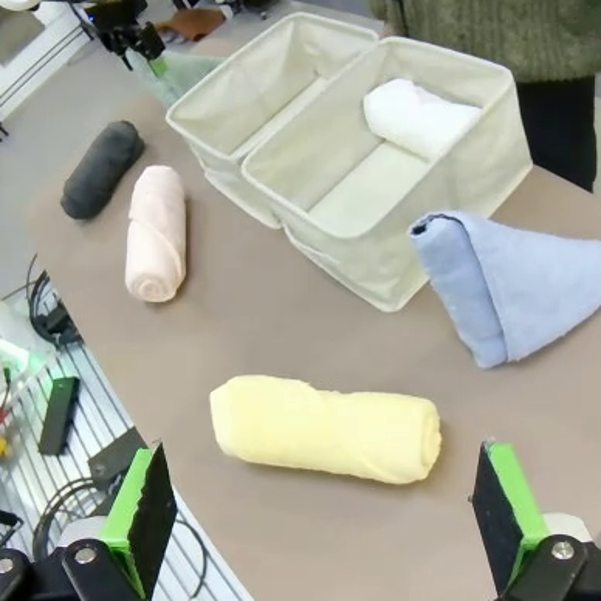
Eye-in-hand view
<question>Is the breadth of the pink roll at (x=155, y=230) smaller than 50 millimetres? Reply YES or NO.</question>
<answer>NO</answer>
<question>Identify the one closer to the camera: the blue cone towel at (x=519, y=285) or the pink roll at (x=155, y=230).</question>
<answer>The blue cone towel is nearer.</answer>
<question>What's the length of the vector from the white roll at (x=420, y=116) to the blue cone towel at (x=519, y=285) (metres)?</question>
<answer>About 0.297 metres apart.</answer>
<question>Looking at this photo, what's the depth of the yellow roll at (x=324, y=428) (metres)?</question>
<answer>0.518 metres, roughly.</answer>
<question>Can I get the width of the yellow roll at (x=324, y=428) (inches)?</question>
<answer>Looks like 3.2 inches.</answer>
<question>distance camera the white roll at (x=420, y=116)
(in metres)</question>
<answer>0.674 metres or so.</answer>
